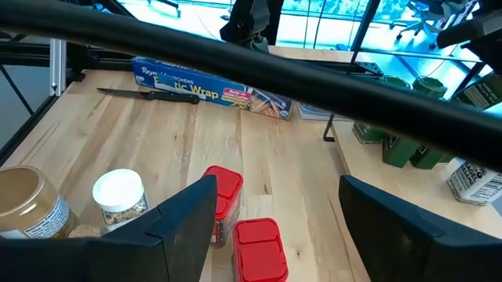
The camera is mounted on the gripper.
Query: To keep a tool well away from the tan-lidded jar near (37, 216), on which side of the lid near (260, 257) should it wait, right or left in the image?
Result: right
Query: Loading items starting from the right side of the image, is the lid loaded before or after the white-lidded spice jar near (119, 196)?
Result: before
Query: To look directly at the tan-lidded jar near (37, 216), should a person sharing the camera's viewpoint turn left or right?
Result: left
